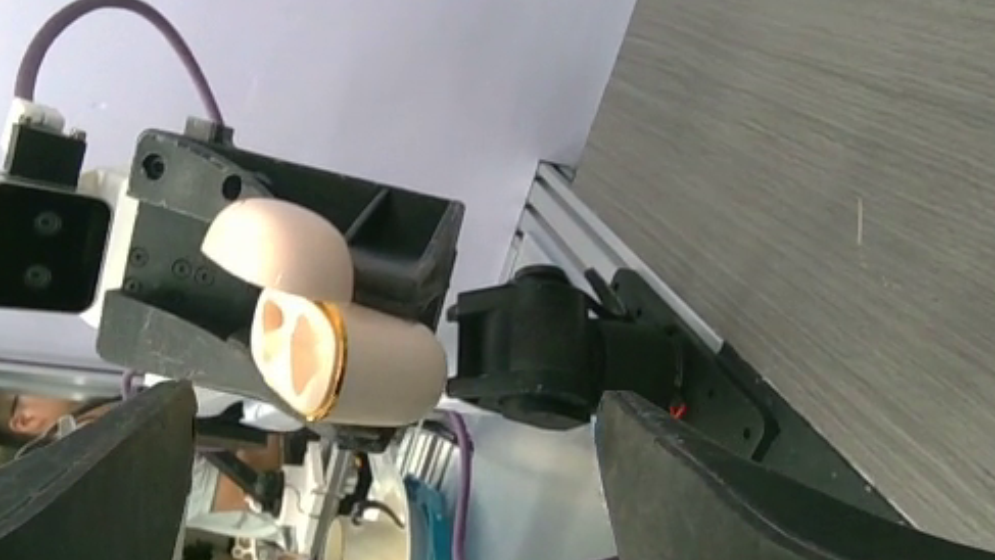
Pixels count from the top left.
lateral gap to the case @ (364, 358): 0.5 centimeters left.
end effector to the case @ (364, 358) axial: 0.9 centimeters.
